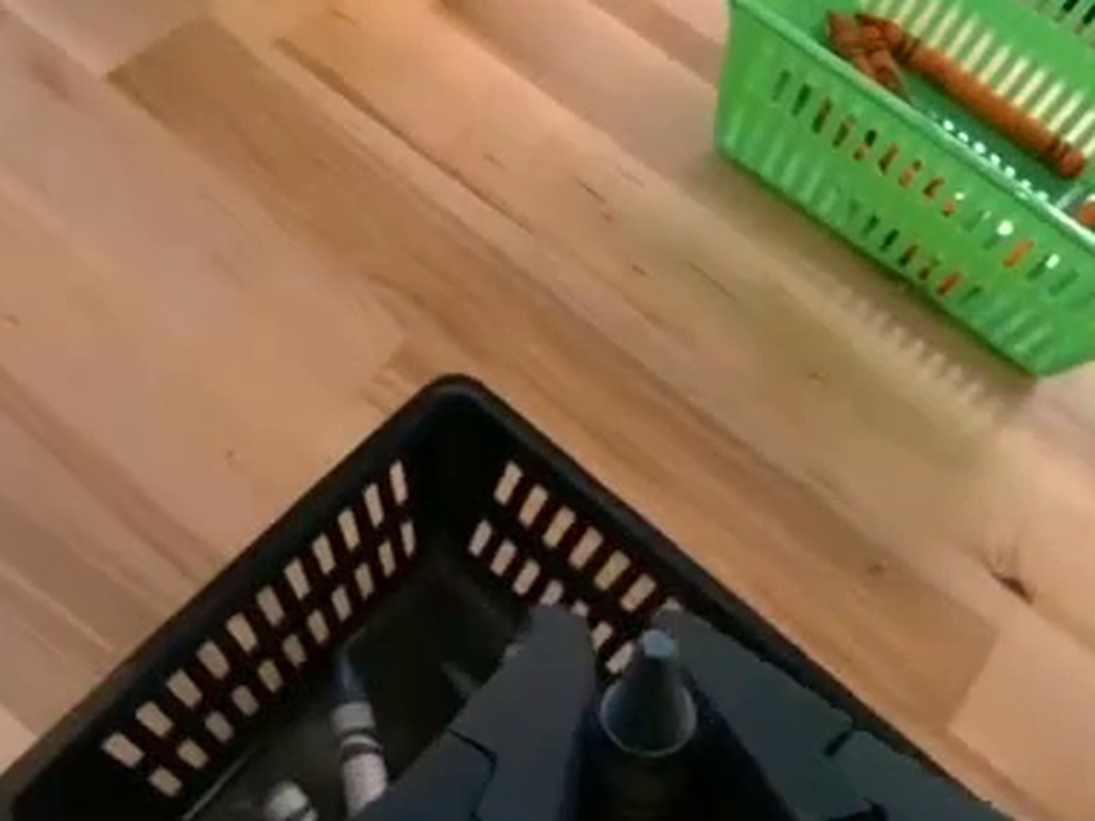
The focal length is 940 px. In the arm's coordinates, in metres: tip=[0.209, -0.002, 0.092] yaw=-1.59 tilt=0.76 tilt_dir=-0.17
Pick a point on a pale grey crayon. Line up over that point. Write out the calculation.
Pale grey crayon: pixel (637, 689)
Spot straight below the gripper: (524, 758)
Gap right in the picture ≈ -0.007 m (as if seen from straight overhead; perspective puts the point's pixel right of the landing spot)
Gap up in the picture ≈ -0.010 m (as if seen from straight overhead; perspective puts the point's pixel above the landing spot)
Picture right, in the arm's axes = (cos(yaw), sin(yaw)) = (cos(-1.59), sin(-1.59)) = (-0.019, -1.000)
Picture up, in the arm's axes = (-sin(yaw), cos(yaw)) = (1.000, -0.019)
Move = gap right × picture right + gap up × picture up = -0.007 × (-0.019, -1.000) + (-0.010) × (1.000, -0.019) = (-0.010, 0.007) m
New position = tip + move = (0.209, -0.002) + (-0.010, 0.007) = (0.199, 0.005) m
Distance to move = √((-0.010)² + 0.007²) = 0.012 m
Lined up to begin with (within 0.02 m)? 0.012 < 0.02, so yes
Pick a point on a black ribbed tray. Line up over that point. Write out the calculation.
Black ribbed tray: pixel (229, 689)
Spot straight below the gripper: (524, 758)
Gap right in the picture ≈ -0.060 m
Gap up in the picture ≈ 0.007 m
Picture right, in the arm's axes = (cos(yaw), sin(yaw)) = (cos(-1.59), sin(-1.59)) = (-0.019, -1.000)
Picture up, in the arm's axes = (-sin(yaw), cos(yaw)) = (1.000, -0.019)
Move = gap right × picture right + gap up × picture up = -0.060 × (-0.019, -1.000) + 0.007 × (1.000, -0.019) = (0.008, 0.060) m
New position = tip + move = (0.209, -0.002) + (0.008, 0.060) = (0.217, 0.058) m
Distance to move = √(0.008² + 0.060²) = 0.061 m
Lined up to begin with (within 0.02 m)? 0.061 ≥ 0.02, so no
